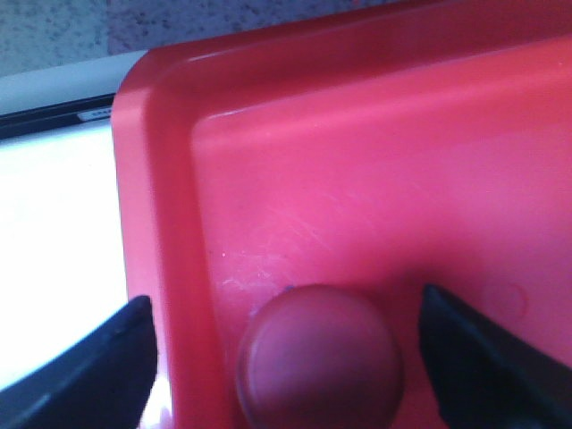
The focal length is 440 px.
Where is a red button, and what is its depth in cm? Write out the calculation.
Location: (319, 357)
Endpoints: (239, 357), (401, 357)
Apparent size = 401 - 239 = 162 px
Physical size ≈ 3.7 cm
Distance = focal length × physical size / apparent size = 440 × 3.7 / 162 = 10.0 cm
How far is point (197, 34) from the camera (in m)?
0.15
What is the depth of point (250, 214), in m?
0.19
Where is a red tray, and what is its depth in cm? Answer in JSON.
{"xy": [375, 171], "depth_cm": 18.9}
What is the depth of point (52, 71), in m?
0.17
